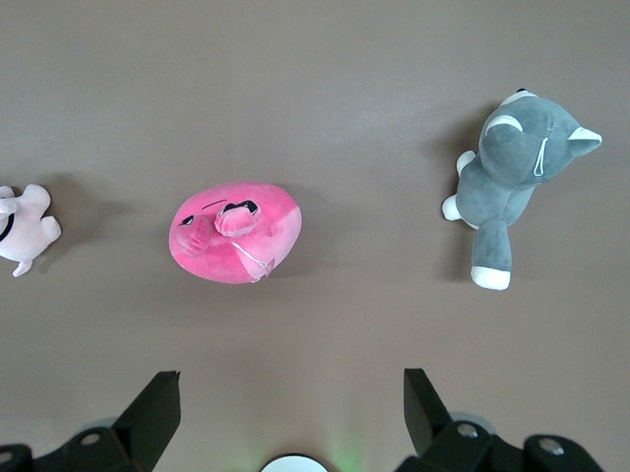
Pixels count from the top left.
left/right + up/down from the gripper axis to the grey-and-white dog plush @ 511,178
26.6 cm to the right and 9.8 cm up

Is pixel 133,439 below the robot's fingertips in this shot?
yes

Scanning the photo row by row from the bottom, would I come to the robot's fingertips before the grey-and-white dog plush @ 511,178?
yes

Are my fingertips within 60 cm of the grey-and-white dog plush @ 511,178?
yes

